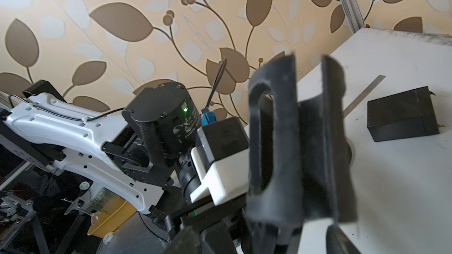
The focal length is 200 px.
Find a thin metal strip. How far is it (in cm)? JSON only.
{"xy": [379, 78], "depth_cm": 50.0}
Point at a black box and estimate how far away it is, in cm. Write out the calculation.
Position in the image: (401, 114)
Edge pixels: (398, 93), (404, 138)
Size in pixels = √((404 - 398)² + (138 - 93)²) = 45 px
Physical size ≈ 7.8 cm
Depth = focal length · physical size / size in pixels = 200 · 7.8 / 45 = 34.7 cm
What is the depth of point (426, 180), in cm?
30.8
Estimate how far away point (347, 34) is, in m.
0.756
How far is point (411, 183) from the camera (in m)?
0.318
